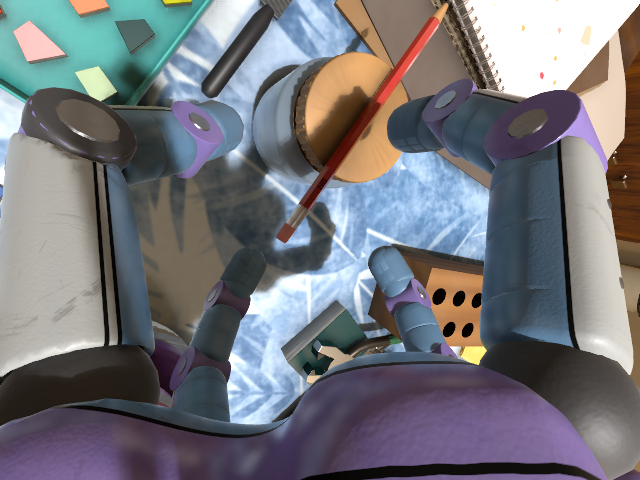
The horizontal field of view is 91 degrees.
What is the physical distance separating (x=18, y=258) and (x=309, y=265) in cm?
26.0

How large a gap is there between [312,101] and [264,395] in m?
0.28

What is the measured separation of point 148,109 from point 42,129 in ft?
0.11

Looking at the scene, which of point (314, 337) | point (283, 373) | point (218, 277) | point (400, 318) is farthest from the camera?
point (283, 373)

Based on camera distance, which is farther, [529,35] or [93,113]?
[529,35]

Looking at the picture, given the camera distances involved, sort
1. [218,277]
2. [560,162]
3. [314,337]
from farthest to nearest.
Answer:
[314,337]
[218,277]
[560,162]

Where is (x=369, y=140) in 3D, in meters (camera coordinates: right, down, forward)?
(0.030, -0.061, 0.192)

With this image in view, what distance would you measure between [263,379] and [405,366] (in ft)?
1.04

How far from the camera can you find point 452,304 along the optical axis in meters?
0.31

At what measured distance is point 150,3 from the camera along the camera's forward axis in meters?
0.21

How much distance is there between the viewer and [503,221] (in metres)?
0.07

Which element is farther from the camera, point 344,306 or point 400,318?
point 344,306

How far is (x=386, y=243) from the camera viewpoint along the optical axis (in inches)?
13.54

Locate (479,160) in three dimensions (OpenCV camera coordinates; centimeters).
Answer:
(4.8, -2.4, 9.4)

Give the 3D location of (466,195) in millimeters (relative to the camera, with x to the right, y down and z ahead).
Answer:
(176, -54, 378)

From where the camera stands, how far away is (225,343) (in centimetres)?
16.5

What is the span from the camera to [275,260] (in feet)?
0.96

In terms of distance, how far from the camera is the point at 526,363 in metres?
0.05

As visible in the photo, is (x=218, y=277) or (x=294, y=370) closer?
(x=218, y=277)

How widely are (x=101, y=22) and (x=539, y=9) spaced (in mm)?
391

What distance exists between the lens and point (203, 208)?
0.842 ft

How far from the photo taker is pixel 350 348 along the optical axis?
316 mm

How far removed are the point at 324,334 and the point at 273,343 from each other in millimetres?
52
